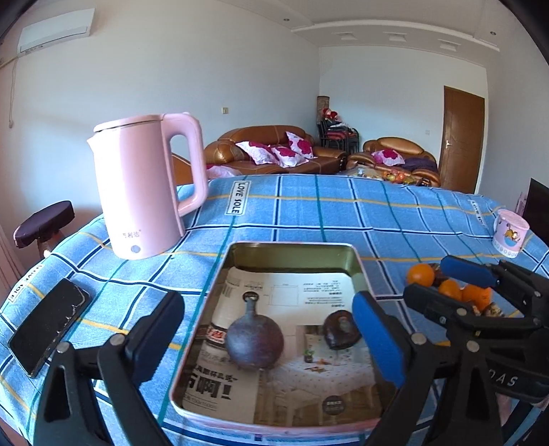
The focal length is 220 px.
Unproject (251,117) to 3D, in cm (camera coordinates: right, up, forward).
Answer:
(-31.2, 150.4, 285.3)

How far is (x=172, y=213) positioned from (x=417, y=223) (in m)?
0.46

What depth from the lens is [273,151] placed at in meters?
2.51

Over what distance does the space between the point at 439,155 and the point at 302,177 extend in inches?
161.96

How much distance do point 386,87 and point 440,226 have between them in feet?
13.81

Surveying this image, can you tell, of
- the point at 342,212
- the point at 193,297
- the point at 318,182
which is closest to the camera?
the point at 193,297

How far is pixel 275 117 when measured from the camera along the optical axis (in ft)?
10.53

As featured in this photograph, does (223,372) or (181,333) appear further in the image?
(181,333)

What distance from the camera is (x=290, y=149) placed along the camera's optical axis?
2892 millimetres

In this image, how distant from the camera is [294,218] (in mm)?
387

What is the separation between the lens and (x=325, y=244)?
25.2cm

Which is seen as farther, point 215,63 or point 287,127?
point 287,127

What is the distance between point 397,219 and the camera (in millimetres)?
382

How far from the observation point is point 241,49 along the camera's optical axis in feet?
7.54

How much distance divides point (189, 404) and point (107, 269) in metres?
0.25

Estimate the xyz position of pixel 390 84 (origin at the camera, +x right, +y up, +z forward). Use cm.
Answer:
(220.1, 263.4, 310.3)

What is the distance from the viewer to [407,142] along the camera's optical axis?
312.2 cm

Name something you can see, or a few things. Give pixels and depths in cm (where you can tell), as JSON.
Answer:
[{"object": "metal tray", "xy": [291, 247], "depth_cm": 25.7}, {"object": "tall pink kettle", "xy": [144, 185], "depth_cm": 27.2}, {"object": "pink cup", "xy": [509, 236]}, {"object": "purple passion fruit", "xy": [254, 340], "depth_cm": 13.9}, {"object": "black phone", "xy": [49, 326]}, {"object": "darker brown fruit", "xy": [340, 327], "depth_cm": 17.0}]
